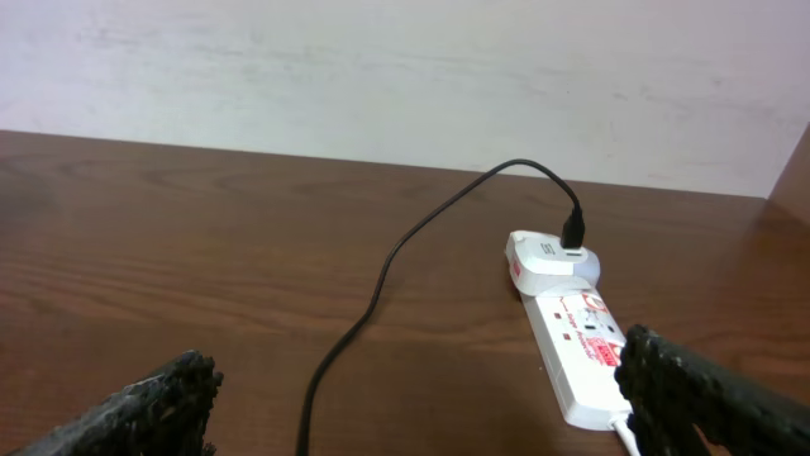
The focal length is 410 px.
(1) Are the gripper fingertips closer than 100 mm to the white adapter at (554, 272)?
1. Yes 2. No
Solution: 2. No
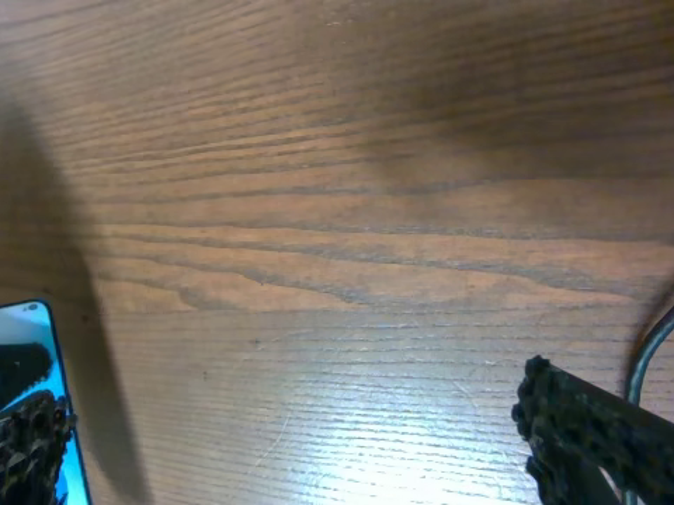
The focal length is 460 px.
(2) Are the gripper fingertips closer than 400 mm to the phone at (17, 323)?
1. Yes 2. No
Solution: 1. Yes
